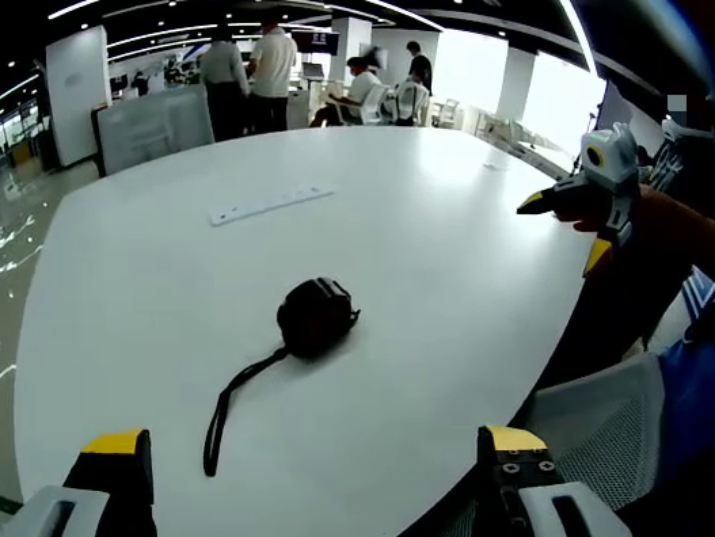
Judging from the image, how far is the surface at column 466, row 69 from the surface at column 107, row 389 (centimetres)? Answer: Close to 564.4 centimetres.
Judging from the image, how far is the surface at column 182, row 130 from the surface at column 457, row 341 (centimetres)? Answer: Close to 114.4 centimetres.
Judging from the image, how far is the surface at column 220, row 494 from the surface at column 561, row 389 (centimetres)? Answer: Close to 43.7 centimetres.
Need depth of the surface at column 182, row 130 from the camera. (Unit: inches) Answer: Roughly 34.4 inches.
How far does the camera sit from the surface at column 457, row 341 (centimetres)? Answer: Roughly 37.9 centimetres from the viewpoint.
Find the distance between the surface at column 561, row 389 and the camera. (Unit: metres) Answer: 0.303 metres.
